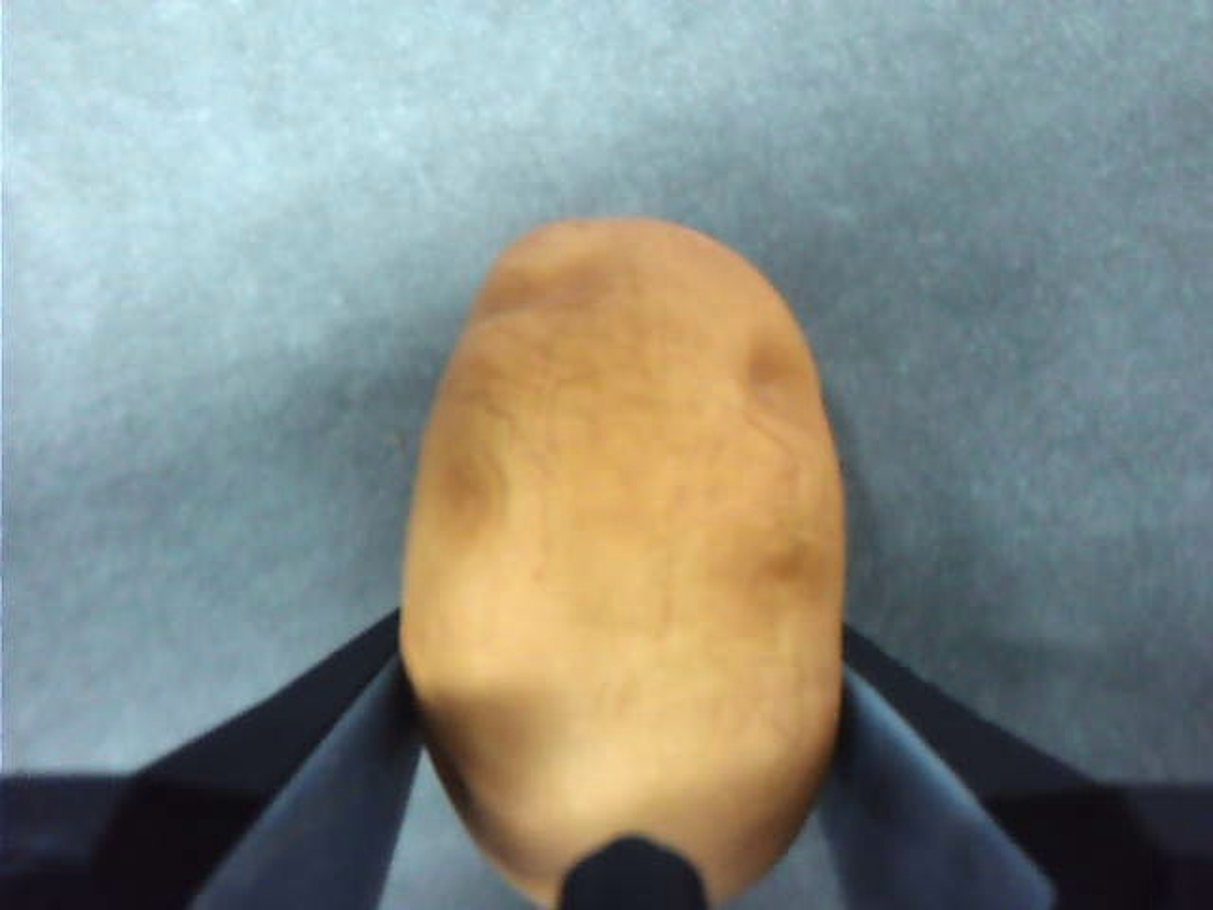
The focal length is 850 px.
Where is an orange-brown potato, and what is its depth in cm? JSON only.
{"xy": [620, 592], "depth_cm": 8.4}
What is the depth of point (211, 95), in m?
0.181
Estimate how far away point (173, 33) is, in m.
0.186
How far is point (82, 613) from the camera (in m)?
0.155
